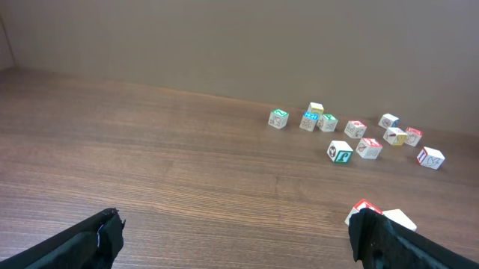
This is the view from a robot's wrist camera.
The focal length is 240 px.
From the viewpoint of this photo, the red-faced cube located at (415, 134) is 54.4 cm away.
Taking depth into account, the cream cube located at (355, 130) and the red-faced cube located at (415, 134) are 14.2 cm apart.
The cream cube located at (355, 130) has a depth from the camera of 53.4 cm.
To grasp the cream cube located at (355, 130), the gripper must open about 3.9 cm.
